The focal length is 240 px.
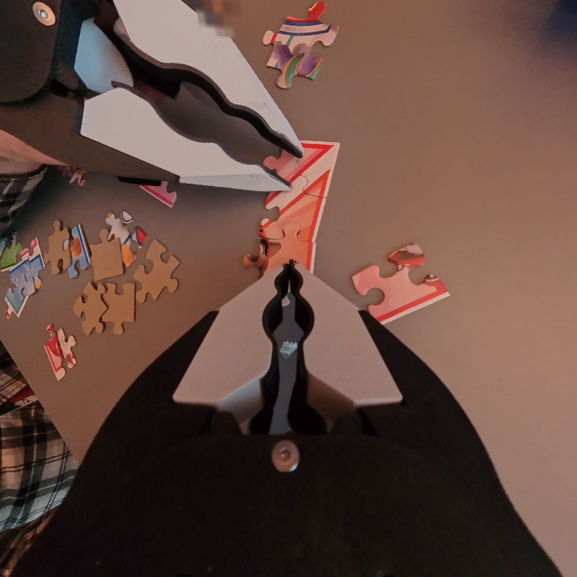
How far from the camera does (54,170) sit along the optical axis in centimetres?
24.5

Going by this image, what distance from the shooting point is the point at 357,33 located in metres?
0.147

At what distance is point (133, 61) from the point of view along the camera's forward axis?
11.4 centimetres

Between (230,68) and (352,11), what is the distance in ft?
0.327

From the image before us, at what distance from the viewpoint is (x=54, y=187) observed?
0.805ft

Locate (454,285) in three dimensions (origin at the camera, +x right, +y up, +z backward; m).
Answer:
(0.087, 0.001, -0.127)

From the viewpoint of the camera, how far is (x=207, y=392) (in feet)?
0.215

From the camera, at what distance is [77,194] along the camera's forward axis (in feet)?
0.764

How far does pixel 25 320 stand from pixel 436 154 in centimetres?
39.6

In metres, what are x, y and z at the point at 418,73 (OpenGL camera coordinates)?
(0.073, 0.120, -0.135)

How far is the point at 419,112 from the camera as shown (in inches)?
5.30

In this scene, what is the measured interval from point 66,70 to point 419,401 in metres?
0.173

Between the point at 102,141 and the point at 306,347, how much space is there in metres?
0.127

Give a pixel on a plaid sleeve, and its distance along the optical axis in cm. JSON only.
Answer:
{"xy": [28, 462], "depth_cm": 31.2}

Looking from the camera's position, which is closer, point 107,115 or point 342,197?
point 107,115

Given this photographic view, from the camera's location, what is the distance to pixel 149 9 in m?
0.098

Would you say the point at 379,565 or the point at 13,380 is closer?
the point at 379,565

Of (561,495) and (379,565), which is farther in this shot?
(561,495)
